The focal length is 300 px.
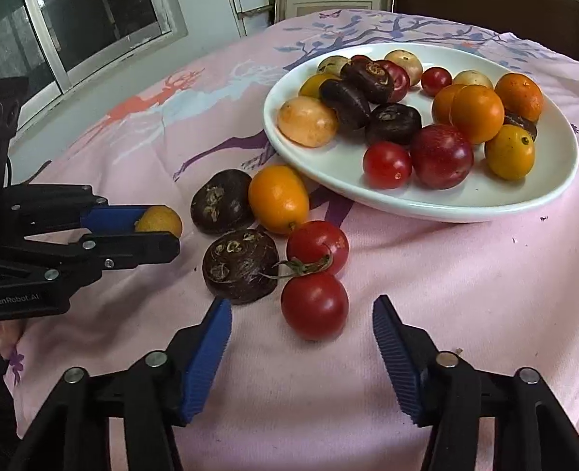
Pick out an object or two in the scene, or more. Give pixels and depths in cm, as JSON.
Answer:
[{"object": "white oval plate", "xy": [447, 211], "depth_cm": 12.3}]

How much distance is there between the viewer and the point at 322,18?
54.3cm

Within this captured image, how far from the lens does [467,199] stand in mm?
156

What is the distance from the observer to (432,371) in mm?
69

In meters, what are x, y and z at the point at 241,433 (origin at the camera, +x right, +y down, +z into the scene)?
(-0.021, 0.084, 0.105)

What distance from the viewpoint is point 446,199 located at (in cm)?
15.9

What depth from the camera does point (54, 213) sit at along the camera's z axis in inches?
5.68

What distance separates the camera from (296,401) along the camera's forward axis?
0.113 m

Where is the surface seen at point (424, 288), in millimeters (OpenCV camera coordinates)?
(67, 27, 136)

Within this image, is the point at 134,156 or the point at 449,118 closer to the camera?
the point at 449,118

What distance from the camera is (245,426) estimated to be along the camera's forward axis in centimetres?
10.7

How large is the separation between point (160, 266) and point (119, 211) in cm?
4.4

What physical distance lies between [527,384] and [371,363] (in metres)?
0.073

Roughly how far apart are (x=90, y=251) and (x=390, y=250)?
0.152 m

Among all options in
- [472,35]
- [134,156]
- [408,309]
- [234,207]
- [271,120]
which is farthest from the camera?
[472,35]

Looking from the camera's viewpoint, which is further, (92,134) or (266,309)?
(92,134)

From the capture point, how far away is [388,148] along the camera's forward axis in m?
0.159

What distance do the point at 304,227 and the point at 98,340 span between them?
0.467ft
